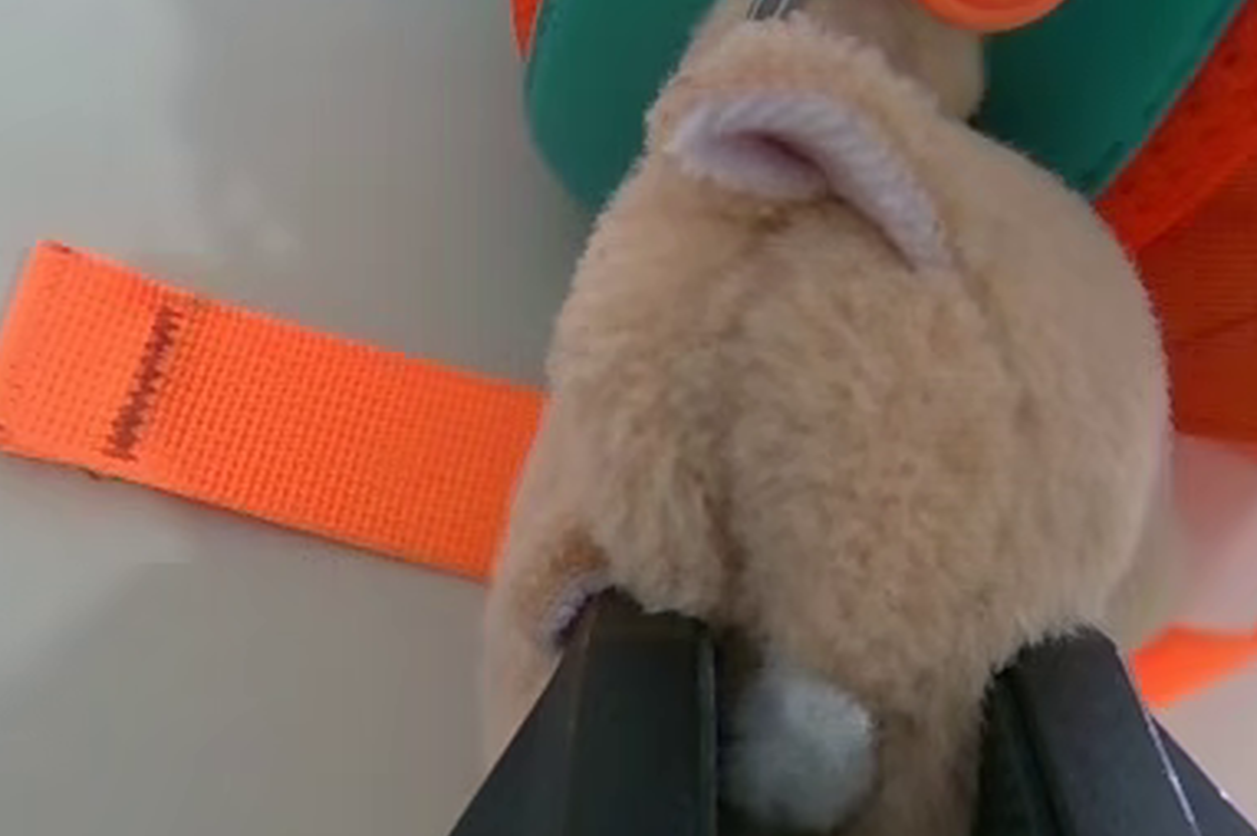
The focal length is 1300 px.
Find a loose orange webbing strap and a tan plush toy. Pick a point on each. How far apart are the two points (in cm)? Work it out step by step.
Loose orange webbing strap: at (225, 419), depth ≈ 13.8 cm
Tan plush toy: at (820, 445), depth ≈ 7.6 cm
Gap in the image plane ≈ 5.9 cm
Depth gap = 13.8 - 7.6 = 6.2 cm
Straight-line distance = √(gap in the image plane² + depth gap²) = √(5.9² + 6.2²) = 8.6 cm
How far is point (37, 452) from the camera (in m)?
0.133
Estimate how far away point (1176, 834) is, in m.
0.066
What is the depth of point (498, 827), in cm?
6.8
